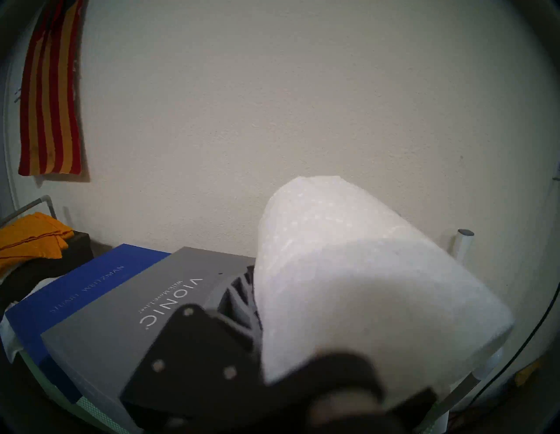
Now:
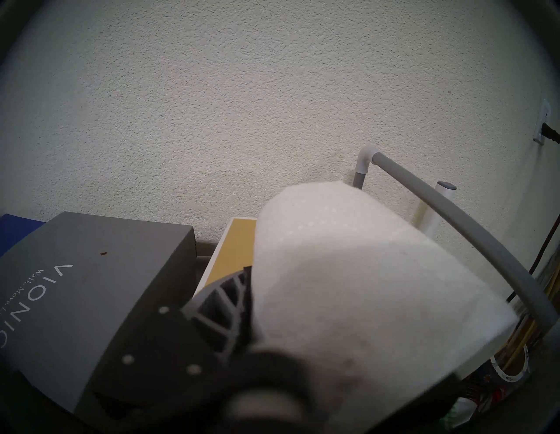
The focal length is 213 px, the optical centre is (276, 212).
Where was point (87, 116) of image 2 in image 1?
[202, 186]
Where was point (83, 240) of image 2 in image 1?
[204, 265]
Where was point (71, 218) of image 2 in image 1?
[191, 251]
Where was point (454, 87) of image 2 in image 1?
[465, 152]
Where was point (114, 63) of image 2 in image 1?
[221, 155]
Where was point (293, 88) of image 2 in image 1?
[337, 170]
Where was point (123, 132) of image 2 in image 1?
[226, 198]
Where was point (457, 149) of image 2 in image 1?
[476, 200]
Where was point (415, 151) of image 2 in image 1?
[436, 206]
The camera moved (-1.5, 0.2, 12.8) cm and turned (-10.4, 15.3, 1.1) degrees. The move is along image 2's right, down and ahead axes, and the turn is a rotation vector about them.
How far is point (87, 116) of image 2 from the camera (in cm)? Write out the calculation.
In image 1: (202, 186)
Lens distortion: too large to triangulate
Estimated depth ≈ 22.8 cm
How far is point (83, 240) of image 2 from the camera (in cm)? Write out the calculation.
In image 1: (204, 265)
Lens distortion: too large to triangulate
Estimated depth ≈ 17.8 cm
